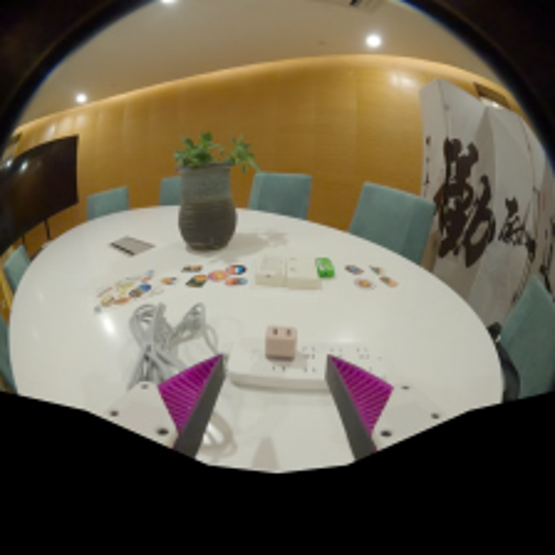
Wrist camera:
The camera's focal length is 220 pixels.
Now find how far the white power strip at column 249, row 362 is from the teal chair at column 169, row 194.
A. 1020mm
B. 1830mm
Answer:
B.
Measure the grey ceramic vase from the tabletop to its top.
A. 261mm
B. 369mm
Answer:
A.
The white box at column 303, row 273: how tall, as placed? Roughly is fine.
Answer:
27mm
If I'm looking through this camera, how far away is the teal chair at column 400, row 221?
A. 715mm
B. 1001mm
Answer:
B.
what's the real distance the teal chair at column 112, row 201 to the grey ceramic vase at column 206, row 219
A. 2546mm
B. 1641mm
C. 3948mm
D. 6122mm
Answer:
B.
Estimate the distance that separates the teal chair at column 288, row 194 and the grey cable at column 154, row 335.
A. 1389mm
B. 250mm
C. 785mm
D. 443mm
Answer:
A.
